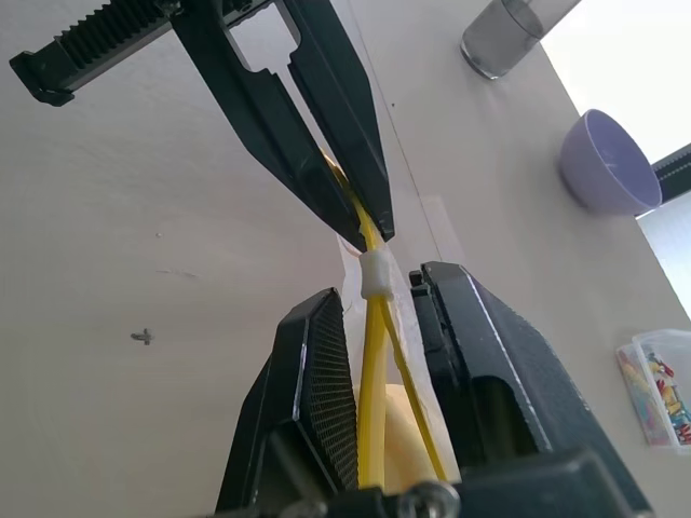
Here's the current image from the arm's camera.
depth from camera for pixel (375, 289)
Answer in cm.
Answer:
9.5 cm
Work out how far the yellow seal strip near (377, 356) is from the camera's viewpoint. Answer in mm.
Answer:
93 mm
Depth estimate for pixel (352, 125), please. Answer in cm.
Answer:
10.9 cm
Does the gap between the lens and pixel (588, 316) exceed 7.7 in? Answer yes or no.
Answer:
yes
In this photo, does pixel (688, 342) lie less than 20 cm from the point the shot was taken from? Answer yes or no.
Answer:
no
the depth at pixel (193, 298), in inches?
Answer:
7.2 in
